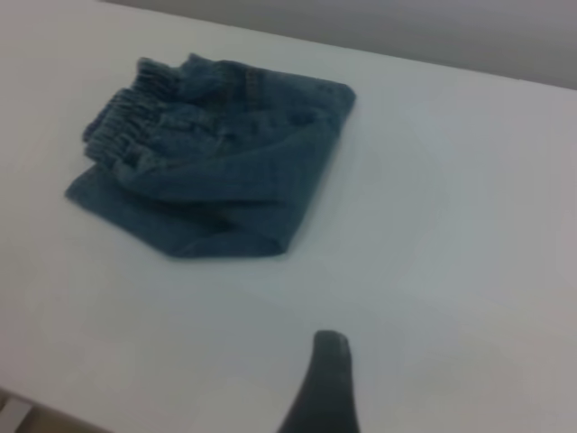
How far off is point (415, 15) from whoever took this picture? 78.2 centimetres
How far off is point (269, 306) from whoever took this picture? 48.4 centimetres
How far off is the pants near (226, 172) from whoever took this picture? 53.6 centimetres
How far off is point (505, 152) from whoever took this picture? 60.6 centimetres
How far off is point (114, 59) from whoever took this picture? 75.3 centimetres
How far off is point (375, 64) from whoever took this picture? 73.3 centimetres
